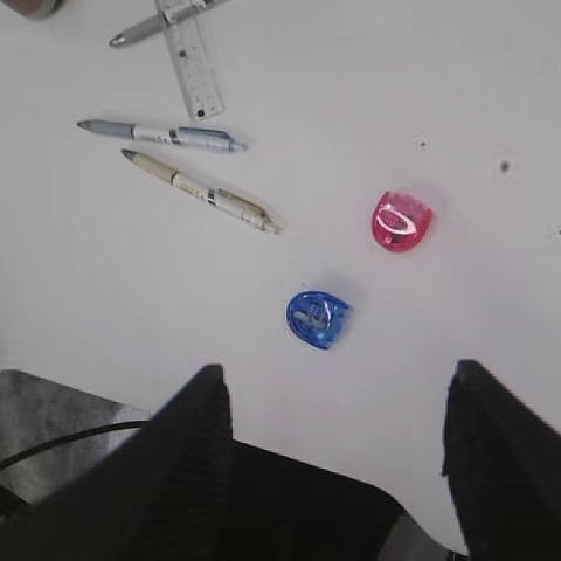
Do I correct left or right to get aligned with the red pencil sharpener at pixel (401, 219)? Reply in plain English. Confirmed: right.
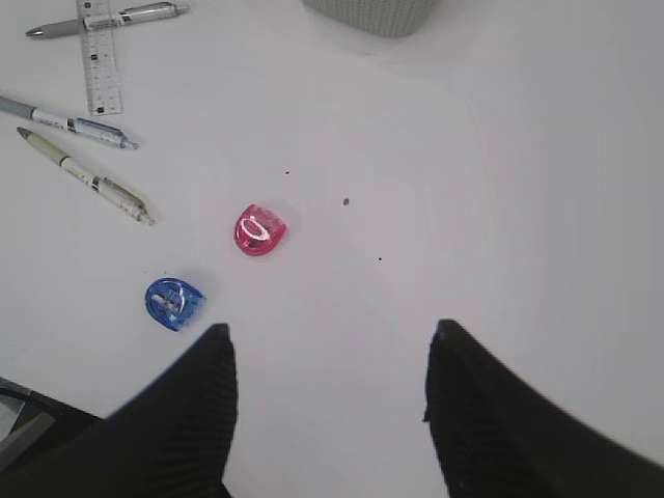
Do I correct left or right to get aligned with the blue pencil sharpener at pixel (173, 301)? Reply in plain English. Confirmed: left.
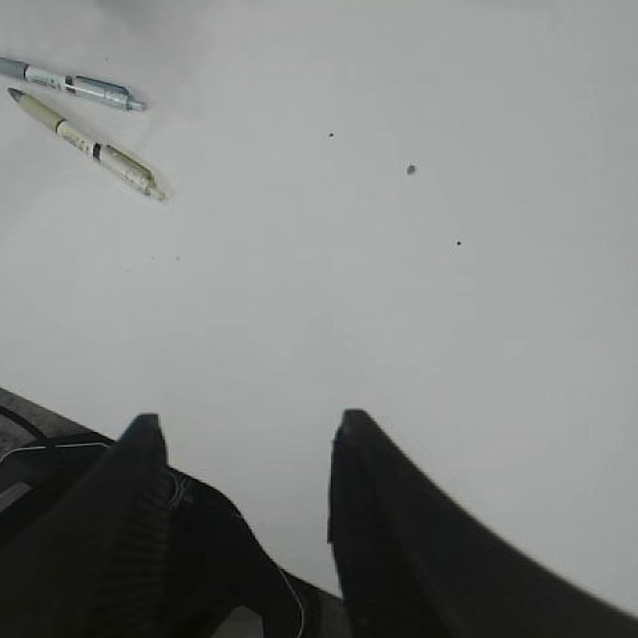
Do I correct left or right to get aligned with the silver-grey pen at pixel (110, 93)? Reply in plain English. Confirmed: left.
